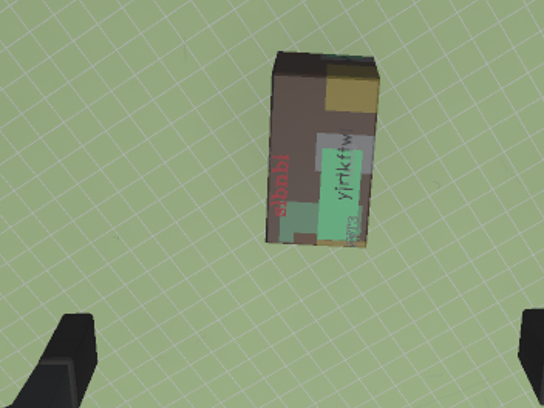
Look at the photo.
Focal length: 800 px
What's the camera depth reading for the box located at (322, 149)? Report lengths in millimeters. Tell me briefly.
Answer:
The camera is separated from the box located at (322, 149) by 284mm.
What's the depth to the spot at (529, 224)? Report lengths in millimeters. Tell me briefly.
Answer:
Looking through the camera, the spot at (529, 224) is about 334mm away.
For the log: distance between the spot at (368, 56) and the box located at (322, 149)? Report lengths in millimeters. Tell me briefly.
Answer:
A string stretched from the spot at (368, 56) to the box located at (322, 149) would measure 51mm.
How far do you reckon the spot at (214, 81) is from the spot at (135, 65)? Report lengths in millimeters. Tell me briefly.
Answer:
Going straight from the spot at (214, 81) to the spot at (135, 65) covers 32mm.
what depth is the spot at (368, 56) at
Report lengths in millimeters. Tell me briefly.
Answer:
Seen from the camera, the spot at (368, 56) lies at a depth of 310mm.
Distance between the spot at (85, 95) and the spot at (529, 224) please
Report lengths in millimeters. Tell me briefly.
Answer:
The estimated distance from the spot at (529, 224) to the spot at (85, 95) is 192mm.
